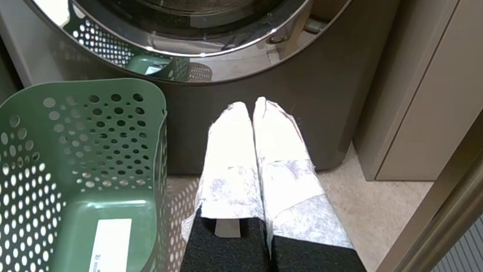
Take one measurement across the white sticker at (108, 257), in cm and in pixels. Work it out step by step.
Physical size: about 7.1 cm
Edge pixels: (92, 256), (127, 260)
Size in pixels = sqrt((127 - 92)^2 + (260 - 256)^2) = 35 px
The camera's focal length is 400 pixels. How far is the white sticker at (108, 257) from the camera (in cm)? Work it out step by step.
Distance = focal length * physical size / size in pixels = 400 * 7.1 / 35 = 81.1 cm
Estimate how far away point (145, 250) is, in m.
0.78
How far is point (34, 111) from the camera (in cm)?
68.3
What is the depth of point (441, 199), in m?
0.43
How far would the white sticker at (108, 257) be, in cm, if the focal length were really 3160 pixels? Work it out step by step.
Distance = focal length * physical size / size in pixels = 3160 * 7.1 / 35 = 641.0 cm
